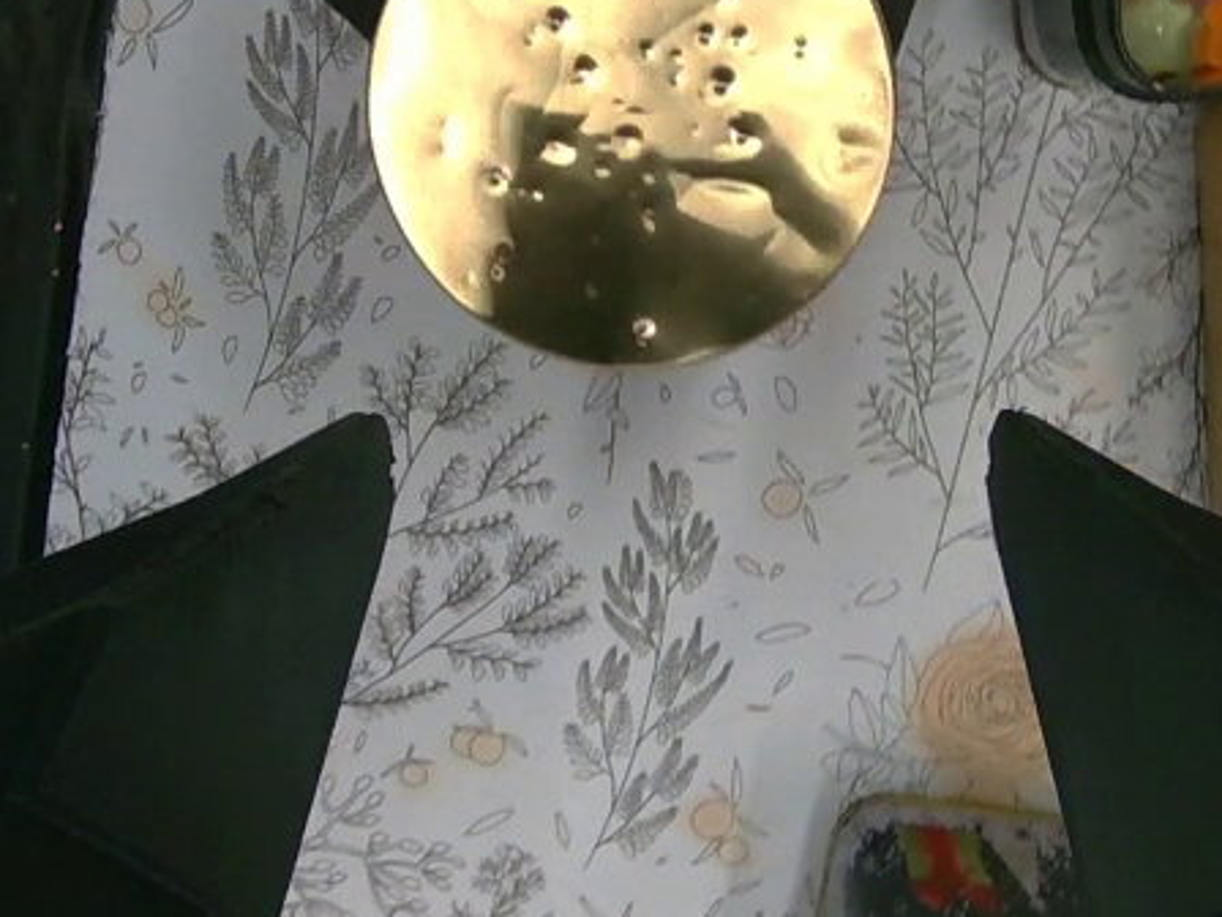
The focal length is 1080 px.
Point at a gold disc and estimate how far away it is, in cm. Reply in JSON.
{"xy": [634, 58], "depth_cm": 16.3}
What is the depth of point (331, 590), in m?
0.123
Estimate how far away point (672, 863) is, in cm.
27.4
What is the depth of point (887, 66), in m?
0.161
